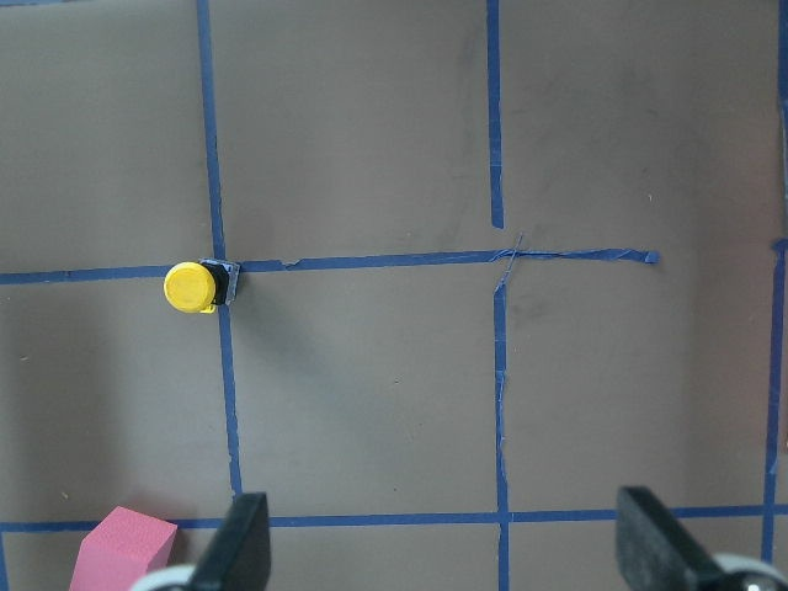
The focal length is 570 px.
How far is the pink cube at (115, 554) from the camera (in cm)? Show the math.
Actual size ~ 7.1 cm
Edge pixels: (82, 545), (162, 567)
Size in pixels = sqrt((162 - 82)**2 + (567 - 545)**2) = 83 px
Depth = focal length * actual size / size in pixels = 570 * 7.1 / 83 = 48.8 cm
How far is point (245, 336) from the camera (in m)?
0.508
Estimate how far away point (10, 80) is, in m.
0.488
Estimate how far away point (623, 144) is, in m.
0.473
